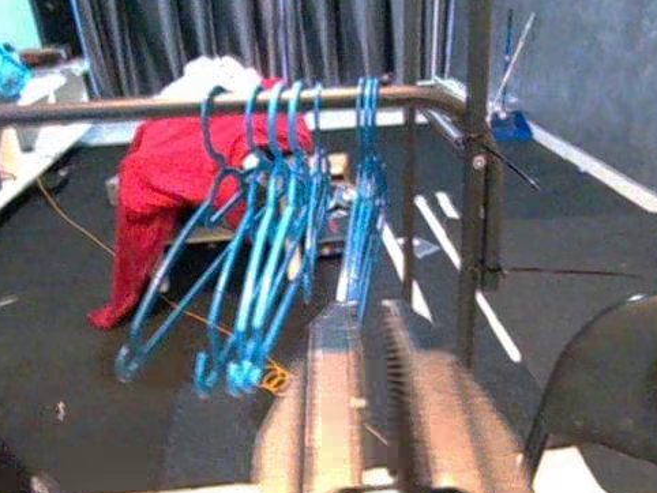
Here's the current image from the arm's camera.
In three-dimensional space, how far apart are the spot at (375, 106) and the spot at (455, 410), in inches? 16.2 in
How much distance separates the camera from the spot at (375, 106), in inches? 18.3 in
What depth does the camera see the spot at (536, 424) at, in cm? 57.8 cm
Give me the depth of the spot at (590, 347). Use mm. 541 mm
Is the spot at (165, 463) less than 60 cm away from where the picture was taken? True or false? false
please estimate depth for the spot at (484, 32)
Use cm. 46.1 cm
